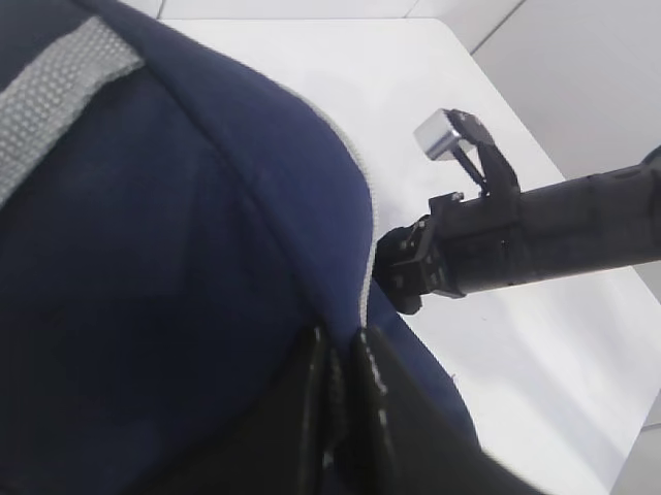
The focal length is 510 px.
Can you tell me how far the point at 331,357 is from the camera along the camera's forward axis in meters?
0.102

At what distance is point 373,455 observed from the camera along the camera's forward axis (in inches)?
2.90

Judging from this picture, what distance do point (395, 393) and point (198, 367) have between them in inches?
2.10

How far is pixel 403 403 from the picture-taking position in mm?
83

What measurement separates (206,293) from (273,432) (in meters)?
0.052

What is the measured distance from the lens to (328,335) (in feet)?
0.357

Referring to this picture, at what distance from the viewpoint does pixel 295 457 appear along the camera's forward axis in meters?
0.068

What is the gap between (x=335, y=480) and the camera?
0.321 ft

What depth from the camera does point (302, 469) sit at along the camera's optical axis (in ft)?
0.214

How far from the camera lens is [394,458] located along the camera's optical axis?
0.068m

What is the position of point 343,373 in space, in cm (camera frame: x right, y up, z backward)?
(0.3, -2.9, -10.3)

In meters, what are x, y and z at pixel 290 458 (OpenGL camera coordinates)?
(-0.005, -0.030, -0.068)

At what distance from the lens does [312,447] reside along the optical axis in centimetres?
7.4

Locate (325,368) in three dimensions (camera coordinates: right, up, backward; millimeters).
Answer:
(-1, -27, -98)
